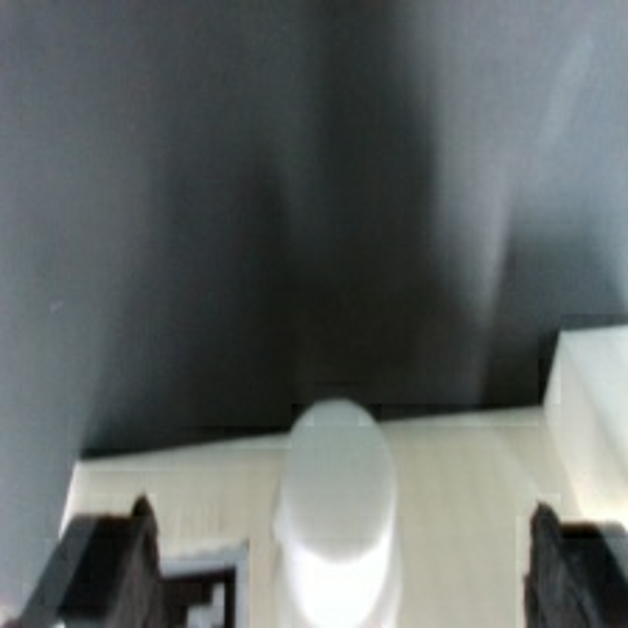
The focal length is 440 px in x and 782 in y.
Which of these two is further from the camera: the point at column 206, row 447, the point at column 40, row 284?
point at column 206, row 447
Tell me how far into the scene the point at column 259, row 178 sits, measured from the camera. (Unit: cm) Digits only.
8.8
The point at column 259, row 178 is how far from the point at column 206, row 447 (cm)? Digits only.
4.5
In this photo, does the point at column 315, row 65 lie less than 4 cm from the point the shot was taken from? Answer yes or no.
No.
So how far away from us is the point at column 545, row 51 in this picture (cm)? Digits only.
8.5
